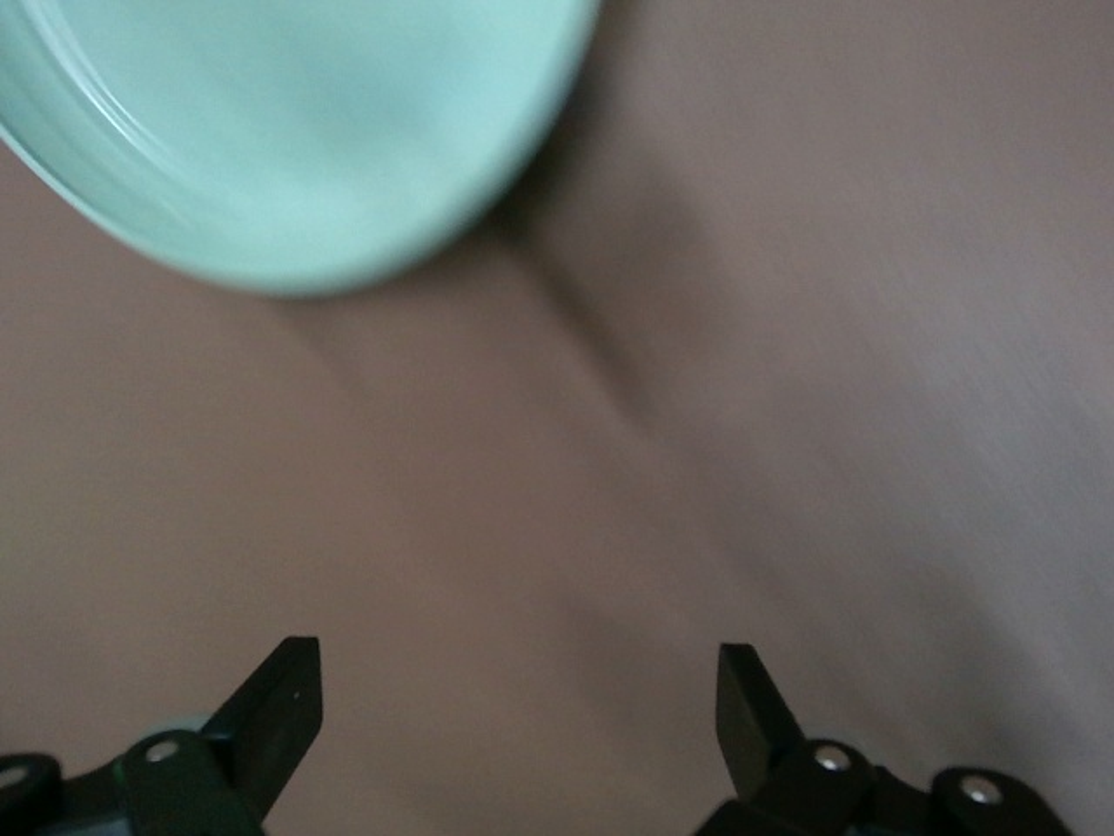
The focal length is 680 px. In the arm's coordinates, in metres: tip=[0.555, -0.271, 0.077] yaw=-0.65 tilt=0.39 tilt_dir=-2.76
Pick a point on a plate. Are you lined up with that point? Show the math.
Plate: pixel (314, 122)
Going straight down, the gripper lands at: (581, 504)
Gap right in the image ≈ -0.076 m
Gap up in the image ≈ 0.126 m
Image right, in the arm's axes = (cos(yaw), sin(yaw)) = (cos(-0.65), sin(-0.65)) = (0.796, -0.605)
Image up, in the arm's axes = (-sin(yaw), cos(yaw)) = (0.605, 0.796)
Move = gap right × image right + gap up × image up = -0.076 × (0.796, -0.605) + 0.126 × (0.605, 0.796) = (0.016, 0.146) m
Goal = tip + move = (0.555, -0.271) + (0.016, 0.146) = (0.571, -0.125) m
Length of the move = √(0.016² + 0.146²) = 0.147 m
Lined up (within 0.02 m)? 0.147 ≥ 0.02, so no
